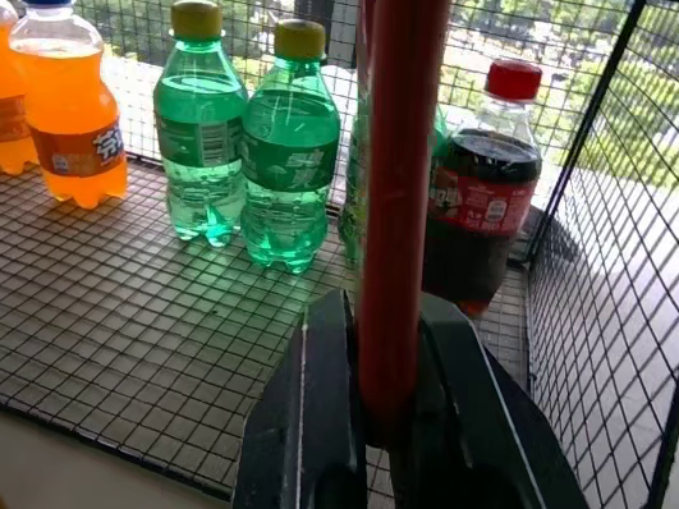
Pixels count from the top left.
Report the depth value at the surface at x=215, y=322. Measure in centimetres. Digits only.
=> 28
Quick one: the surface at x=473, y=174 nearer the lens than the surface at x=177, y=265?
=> Yes.
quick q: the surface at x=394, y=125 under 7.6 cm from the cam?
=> Yes.
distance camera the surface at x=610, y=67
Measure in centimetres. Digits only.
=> 32
